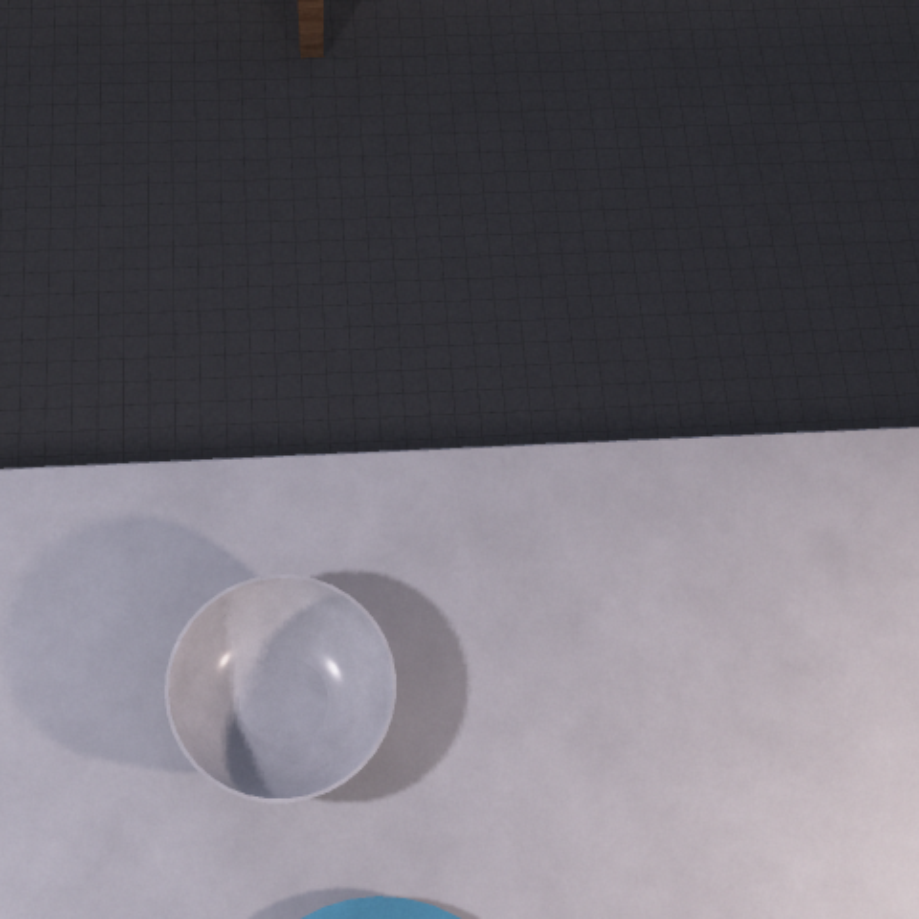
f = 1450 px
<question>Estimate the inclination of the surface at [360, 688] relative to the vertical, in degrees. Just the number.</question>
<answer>45</answer>
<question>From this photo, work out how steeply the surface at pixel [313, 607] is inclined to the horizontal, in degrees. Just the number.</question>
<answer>58</answer>
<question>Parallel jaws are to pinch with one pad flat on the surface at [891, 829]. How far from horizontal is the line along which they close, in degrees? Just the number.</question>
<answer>90</answer>
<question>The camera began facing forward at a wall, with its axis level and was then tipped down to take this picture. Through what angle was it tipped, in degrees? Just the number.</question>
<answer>69</answer>
